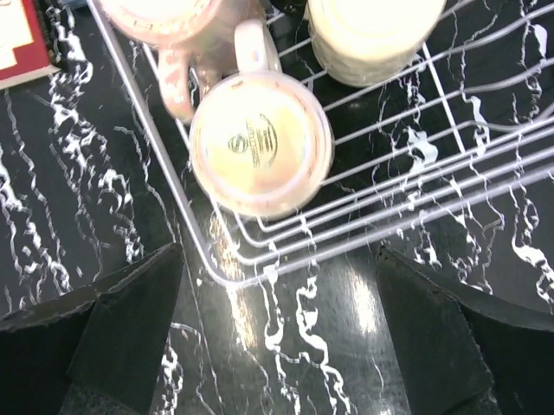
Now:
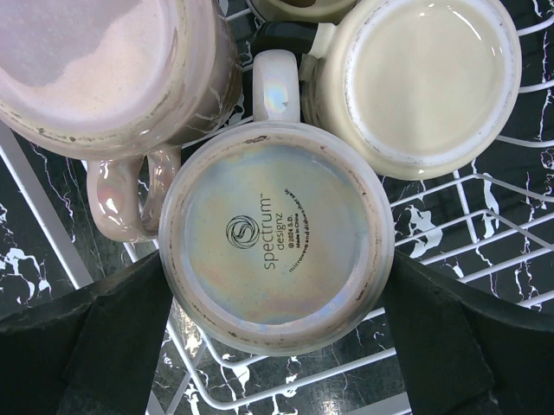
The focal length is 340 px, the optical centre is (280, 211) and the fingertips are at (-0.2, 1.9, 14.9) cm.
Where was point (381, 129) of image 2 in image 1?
[347, 18]
